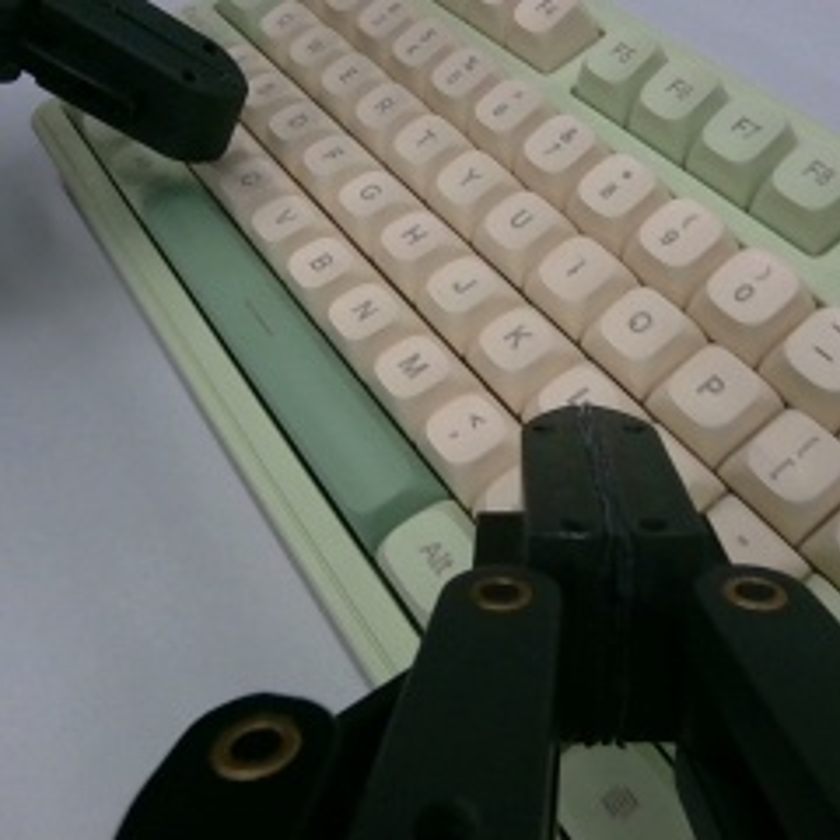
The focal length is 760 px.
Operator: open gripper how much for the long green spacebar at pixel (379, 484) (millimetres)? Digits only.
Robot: 17
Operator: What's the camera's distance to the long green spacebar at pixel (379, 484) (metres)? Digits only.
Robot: 0.138
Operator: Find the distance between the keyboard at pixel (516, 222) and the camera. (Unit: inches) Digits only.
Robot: 6.5
